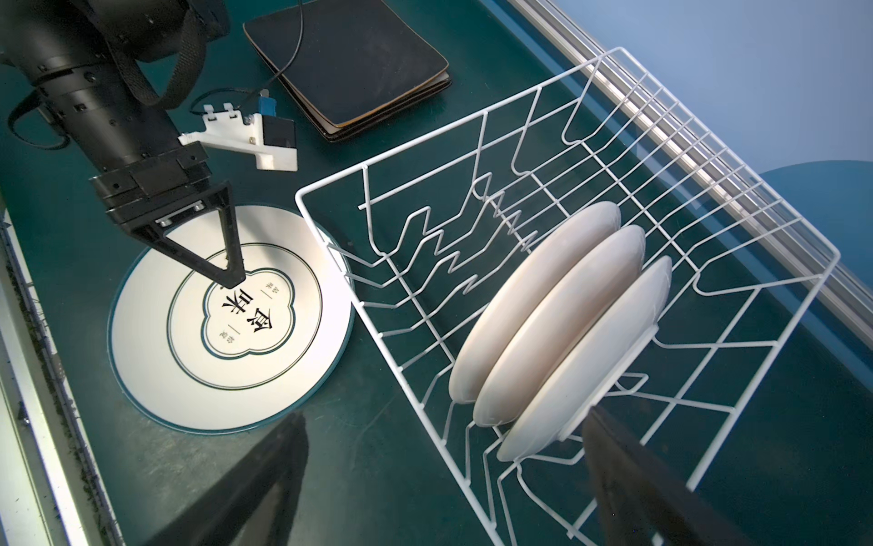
Determine if the white plate at column 595, row 222 sits right or left of the dish rack at column 459, row 199 in the picture.
Answer:
right
Does the dish rack at column 459, row 199 lie closer to the camera than the white plate at column 595, row 222, or farther from it?
Answer:
farther
